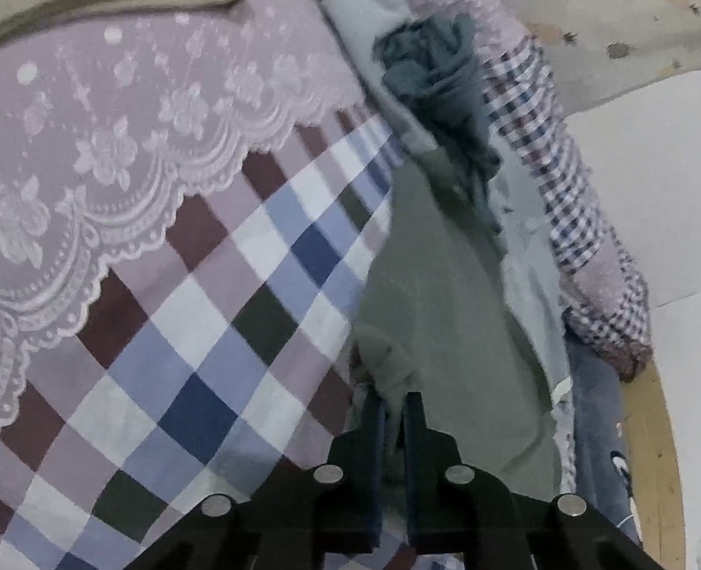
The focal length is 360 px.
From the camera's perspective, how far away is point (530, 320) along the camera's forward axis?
1.778 feet

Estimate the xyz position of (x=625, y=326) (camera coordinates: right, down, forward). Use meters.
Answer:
(0.929, 0.127, 0.968)

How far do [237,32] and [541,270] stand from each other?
71.7 centimetres

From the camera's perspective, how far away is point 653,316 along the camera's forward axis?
4.316 ft

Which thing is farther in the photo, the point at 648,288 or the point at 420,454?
the point at 648,288

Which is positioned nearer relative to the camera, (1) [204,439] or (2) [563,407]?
(1) [204,439]

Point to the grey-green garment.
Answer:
[444, 302]

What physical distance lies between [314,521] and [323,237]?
14.0 cm

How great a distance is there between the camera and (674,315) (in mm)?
1226

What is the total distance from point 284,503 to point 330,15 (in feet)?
1.25

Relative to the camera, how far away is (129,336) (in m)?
0.10

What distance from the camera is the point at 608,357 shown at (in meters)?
1.06

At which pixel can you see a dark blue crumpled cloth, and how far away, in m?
(438, 72), 0.308 m

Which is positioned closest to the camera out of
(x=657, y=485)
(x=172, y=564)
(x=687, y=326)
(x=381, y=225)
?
(x=172, y=564)

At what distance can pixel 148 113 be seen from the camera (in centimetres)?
11.3

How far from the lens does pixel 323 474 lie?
0.08 meters

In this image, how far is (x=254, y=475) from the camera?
0.12 metres

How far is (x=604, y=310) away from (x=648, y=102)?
81.5cm

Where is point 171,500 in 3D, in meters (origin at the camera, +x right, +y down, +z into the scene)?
(-0.067, 0.075, 0.102)
